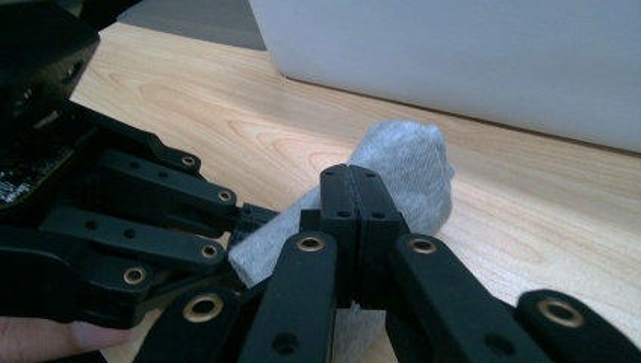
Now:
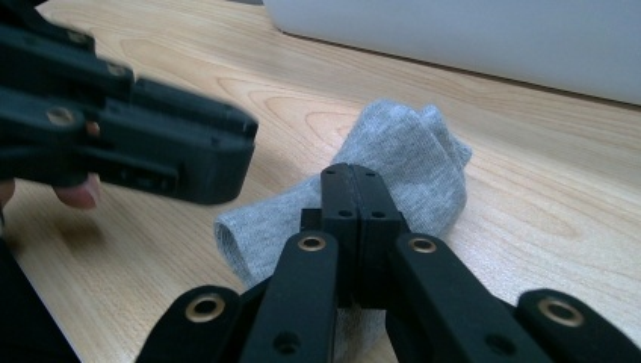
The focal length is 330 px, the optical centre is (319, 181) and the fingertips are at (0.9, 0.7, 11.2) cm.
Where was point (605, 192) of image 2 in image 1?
[568, 222]
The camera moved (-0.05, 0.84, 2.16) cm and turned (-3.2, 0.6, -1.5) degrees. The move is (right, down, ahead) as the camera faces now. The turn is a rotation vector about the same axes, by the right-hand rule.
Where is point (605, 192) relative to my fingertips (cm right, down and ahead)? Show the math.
In image 1: (568, 222)
Lens distortion: small
Without the rotation = (568, 222) rotated by (3.2, -0.6, 1.5) degrees = (560, 210)
Parallax in x = 560 − 605 = -45 px
Pixels from centre = 560 − 319 = 241 px
Depth = (focal length × move right − pixels from centre × move ahead) ÷ parallax = (330 × (-0.05) − 241 × 2.16) ÷ (-45) = (-16.5 − 520.56) ÷ (-45) = -537.06 ÷ (-45) = 11.9 cm
Right of the camera = (x − centre x) × depth ÷ focal length = (605 − 319) × 11.9 ÷ 330 = 10.3 cm
Down from the camera = (y − centre y) × depth ÷ focal length = (192 − 181) × 11.9 ÷ 330 = 0.4 cm
From the fingertips = (right, down, depth) − fingertips = (10.3, 0.4, 11.9) − (0.9, 0.7, 11.2) = (9.4, -0.3, 0.7) cm
Between the fingers? no
